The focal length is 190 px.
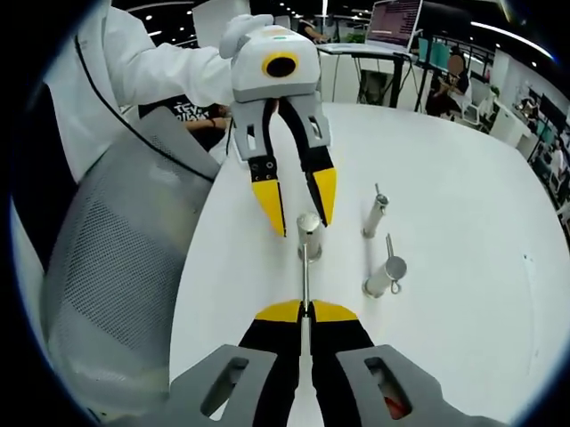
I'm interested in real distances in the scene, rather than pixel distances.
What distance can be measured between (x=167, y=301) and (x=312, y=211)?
9.72 inches

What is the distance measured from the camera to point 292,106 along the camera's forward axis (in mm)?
153

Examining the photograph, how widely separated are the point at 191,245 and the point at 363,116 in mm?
449

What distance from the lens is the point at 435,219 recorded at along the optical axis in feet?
0.716

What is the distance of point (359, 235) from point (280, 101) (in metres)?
0.173

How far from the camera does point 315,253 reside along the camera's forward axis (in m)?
0.195

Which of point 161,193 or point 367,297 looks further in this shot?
point 161,193

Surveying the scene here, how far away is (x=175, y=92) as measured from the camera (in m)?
0.177

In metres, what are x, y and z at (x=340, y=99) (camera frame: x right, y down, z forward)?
(0.391, -1.068, 1.431)

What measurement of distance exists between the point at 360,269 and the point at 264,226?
12.7 centimetres

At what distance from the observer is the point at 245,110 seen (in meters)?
0.146

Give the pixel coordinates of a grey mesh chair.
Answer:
(116, 266)

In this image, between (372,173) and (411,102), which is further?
(411,102)

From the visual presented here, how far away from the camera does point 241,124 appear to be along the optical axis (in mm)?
146

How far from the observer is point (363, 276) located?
18.8cm

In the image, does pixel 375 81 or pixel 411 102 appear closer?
pixel 411 102

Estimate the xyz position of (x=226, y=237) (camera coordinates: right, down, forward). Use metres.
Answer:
(-0.091, 0.026, 0.230)

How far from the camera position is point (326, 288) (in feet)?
0.606

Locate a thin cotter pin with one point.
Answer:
(305, 276)
